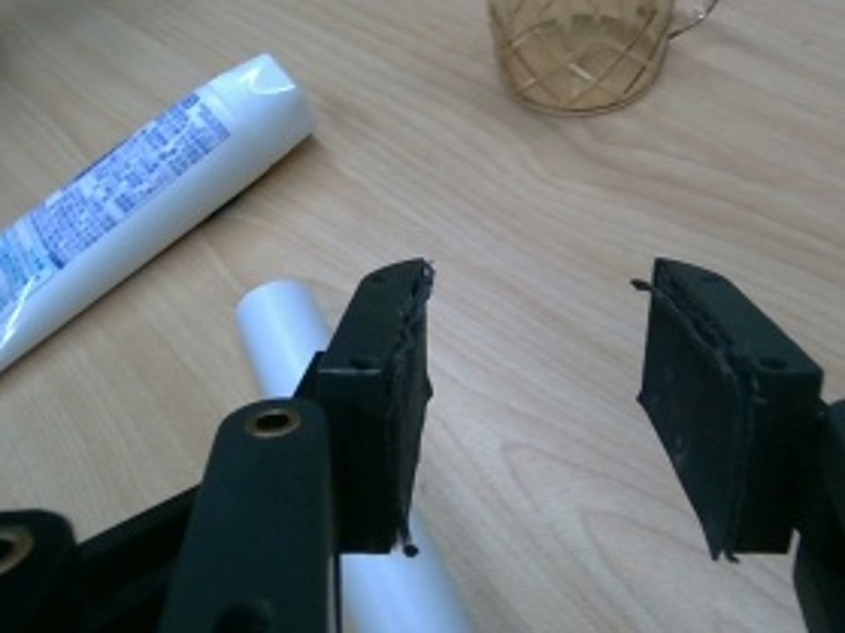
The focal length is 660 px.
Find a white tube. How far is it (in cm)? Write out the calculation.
Position in the image: (198, 155)
Opposite edges: (77, 177), (141, 261)
Size in the image = √((141 - 77)² + (261 - 177)²) = 106 px
True size ≈ 3.9 cm
Distance from the camera = focal length · true size / size in the image = 660 · 3.9 / 106 = 24.3 cm
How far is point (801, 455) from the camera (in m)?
0.072
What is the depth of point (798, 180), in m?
0.232
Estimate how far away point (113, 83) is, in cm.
32.4
